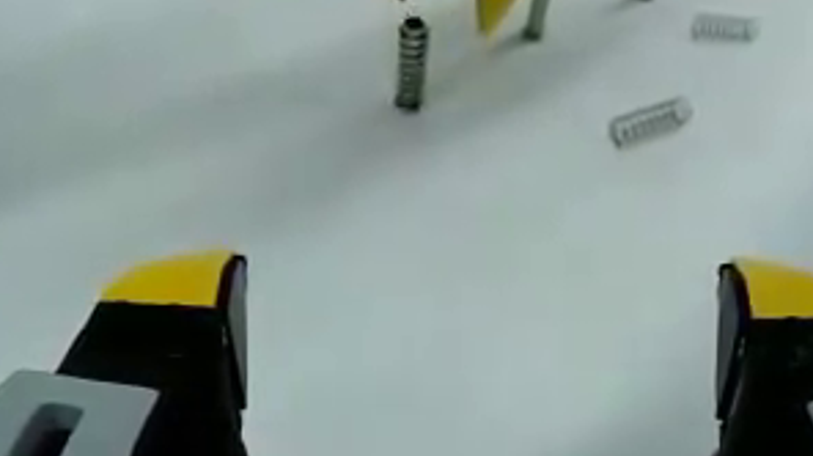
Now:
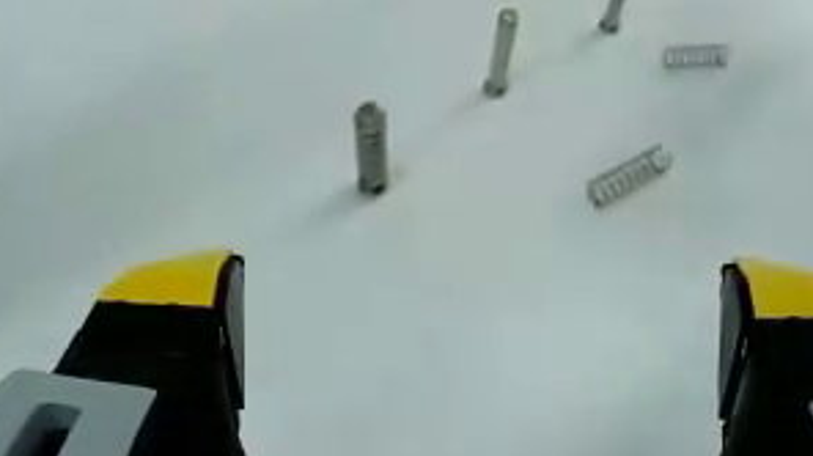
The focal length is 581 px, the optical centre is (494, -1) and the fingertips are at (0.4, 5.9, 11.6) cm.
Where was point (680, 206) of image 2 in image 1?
[697, 155]
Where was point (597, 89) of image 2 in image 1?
[628, 46]
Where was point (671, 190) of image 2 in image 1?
[690, 142]
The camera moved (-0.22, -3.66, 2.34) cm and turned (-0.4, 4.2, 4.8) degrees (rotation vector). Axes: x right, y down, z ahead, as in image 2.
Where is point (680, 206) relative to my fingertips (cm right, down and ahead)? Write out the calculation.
In image 1: (697, 155)
Lens distortion: too large to triangulate
Estimated depth ≈ 29.5 cm
Right of the camera ≈ 10.3 cm
Down from the camera ≈ 11.4 cm
Offset = (right, down, depth) − fingertips = (10.3, 11.4, 29.5) − (0.4, 5.9, 11.6) = (9.9, 5.5, 17.9) cm
Between the fingers? no
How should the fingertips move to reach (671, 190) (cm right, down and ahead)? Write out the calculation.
In image 1: (690, 142)
Lens distortion: too large to triangulate
Estimated depth ≈ 30.3 cm
Right of the camera ≈ 10.0 cm
Down from the camera ≈ 10.7 cm
Offset = (right, down, depth) − fingertips = (10.0, 10.7, 30.3) − (0.4, 5.9, 11.6) = (9.6, 4.8, 18.7) cm
Between the fingers? no
